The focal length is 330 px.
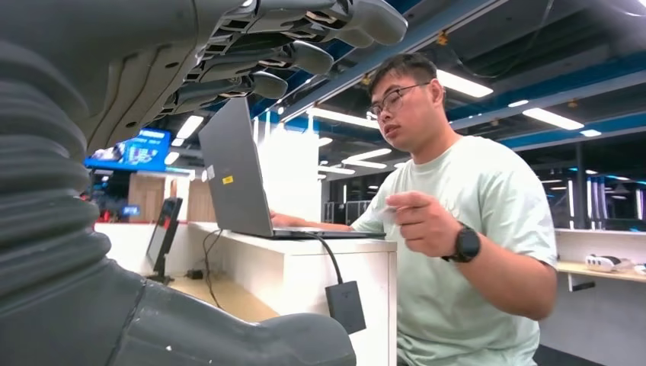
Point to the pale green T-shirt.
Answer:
[506,200]

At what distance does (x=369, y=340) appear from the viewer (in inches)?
18.51

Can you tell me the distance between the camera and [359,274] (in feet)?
1.533
